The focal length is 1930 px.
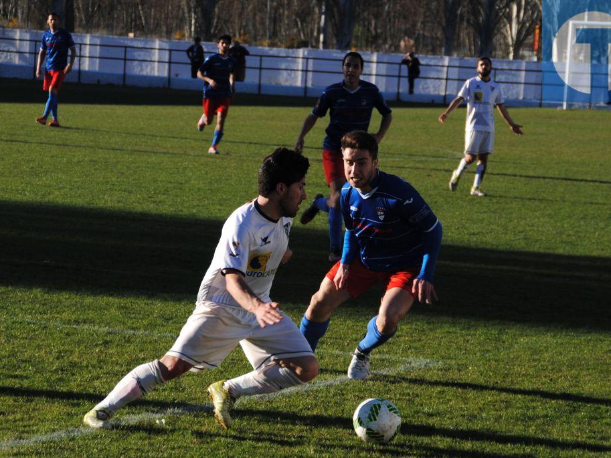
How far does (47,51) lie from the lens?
39367mm

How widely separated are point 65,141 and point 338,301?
24.6 m

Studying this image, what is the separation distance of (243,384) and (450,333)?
4494mm

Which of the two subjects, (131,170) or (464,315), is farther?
(131,170)

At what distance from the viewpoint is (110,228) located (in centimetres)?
2045

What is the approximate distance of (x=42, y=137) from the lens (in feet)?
120

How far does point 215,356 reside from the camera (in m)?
9.32

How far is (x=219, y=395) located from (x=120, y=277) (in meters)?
6.81

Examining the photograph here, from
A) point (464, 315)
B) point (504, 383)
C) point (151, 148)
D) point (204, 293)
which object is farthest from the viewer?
point (151, 148)

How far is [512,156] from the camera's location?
41882mm

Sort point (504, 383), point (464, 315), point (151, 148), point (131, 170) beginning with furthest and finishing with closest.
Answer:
point (151, 148) → point (131, 170) → point (464, 315) → point (504, 383)

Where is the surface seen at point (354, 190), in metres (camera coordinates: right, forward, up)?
(0.29, 11.50, 0.23)

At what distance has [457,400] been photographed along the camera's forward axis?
35.8 ft

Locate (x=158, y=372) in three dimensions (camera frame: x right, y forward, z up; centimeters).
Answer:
(-70, 917, -69)

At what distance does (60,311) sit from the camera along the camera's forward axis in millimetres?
13794

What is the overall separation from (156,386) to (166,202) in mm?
14266

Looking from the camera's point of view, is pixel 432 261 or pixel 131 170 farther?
pixel 131 170

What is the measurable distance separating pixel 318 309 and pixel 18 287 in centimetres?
422

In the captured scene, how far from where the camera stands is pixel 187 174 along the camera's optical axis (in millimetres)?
29575

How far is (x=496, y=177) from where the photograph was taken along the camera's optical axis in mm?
34130

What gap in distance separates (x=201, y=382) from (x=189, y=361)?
5.93ft

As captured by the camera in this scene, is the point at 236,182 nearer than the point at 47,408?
No

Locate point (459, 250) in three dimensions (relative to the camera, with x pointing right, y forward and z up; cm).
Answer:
(165, 2060, -23)
